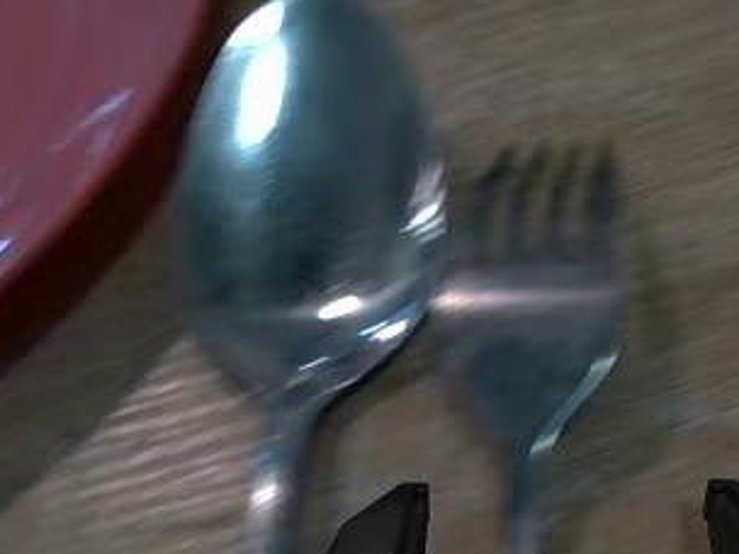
camera to point (373, 465) distance pls
I need it in cm. Leave out the unit. 12.3
What's the z-distance of point (370, 183) from the camera? I need it in cm. Leave out the unit. 13.2
Give the depth of point (669, 283) relative to the camera. I need it in cm. Leave out the unit. 12.9
